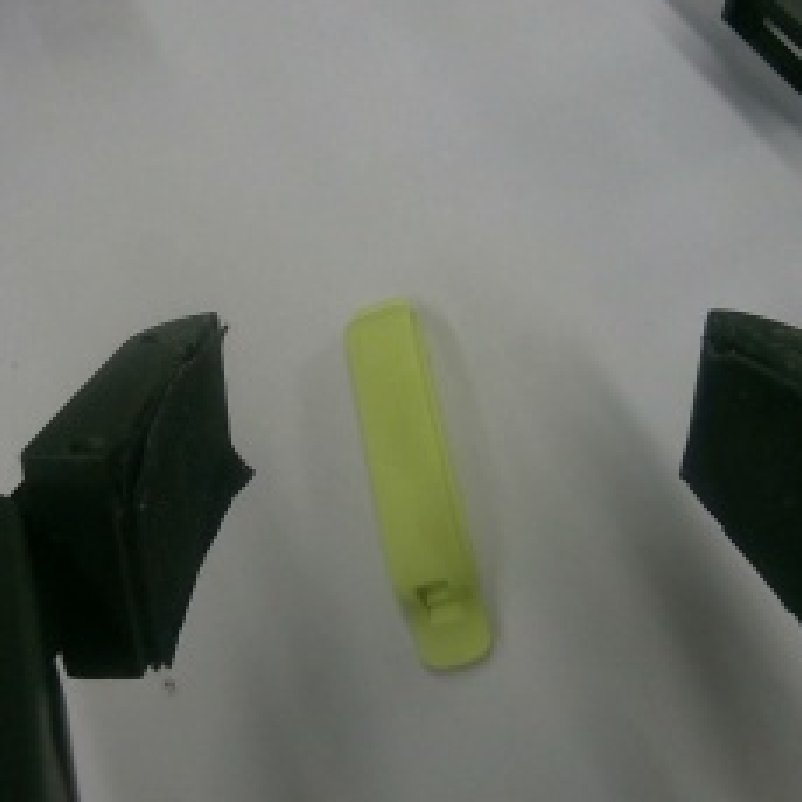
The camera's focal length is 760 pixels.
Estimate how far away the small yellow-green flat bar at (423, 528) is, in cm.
13.5
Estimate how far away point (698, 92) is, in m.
0.152
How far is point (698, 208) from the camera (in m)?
0.144
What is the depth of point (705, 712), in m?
0.118
